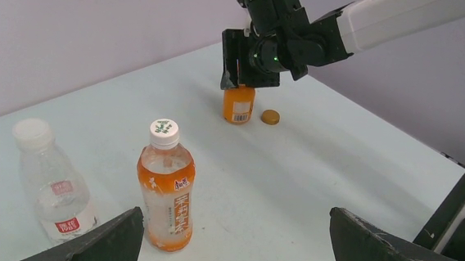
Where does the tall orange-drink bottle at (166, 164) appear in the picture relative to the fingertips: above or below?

above

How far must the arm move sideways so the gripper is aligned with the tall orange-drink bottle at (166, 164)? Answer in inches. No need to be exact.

left 3 in

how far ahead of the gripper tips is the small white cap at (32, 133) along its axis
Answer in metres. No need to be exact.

roughly 0.15 m

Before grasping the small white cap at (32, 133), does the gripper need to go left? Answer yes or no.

yes

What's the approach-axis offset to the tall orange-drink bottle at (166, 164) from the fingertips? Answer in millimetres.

roughly 151 mm

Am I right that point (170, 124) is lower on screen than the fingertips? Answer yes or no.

no

